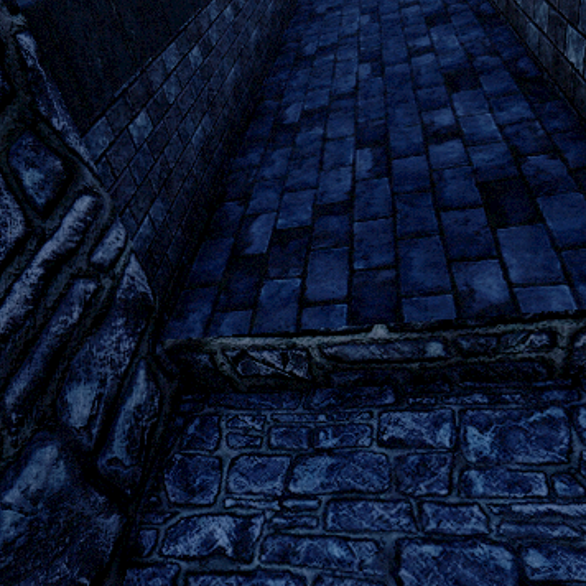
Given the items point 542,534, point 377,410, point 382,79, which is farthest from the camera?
point 382,79

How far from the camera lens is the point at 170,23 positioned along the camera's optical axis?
11.8 ft

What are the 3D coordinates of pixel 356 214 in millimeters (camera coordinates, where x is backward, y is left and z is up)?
(-3521, -401, 514)

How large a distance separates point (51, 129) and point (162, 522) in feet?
6.29

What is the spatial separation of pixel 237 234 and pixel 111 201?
3.98ft

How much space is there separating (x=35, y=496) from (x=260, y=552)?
104 cm

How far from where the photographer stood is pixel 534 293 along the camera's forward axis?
8.60 feet

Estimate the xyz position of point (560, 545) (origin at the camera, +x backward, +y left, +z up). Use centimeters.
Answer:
(-218, -105, -101)

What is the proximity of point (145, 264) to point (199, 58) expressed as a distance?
6.80 ft

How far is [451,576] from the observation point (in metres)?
2.16

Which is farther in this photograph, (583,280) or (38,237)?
(583,280)

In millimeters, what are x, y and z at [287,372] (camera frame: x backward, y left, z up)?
(-2970, 45, -451)

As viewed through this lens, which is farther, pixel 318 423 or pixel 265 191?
pixel 265 191

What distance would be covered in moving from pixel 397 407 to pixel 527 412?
613 millimetres

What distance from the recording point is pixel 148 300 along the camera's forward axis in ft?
9.34

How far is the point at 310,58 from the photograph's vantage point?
21.5 feet

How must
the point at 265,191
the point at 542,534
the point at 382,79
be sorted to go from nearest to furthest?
the point at 542,534 → the point at 265,191 → the point at 382,79

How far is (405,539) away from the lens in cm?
231

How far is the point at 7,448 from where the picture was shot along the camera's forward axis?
1.74 m

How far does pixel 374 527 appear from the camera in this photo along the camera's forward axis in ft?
7.77

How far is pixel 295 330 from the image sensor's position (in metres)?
2.80

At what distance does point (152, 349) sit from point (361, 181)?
196 centimetres

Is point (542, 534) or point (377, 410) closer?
point (542, 534)
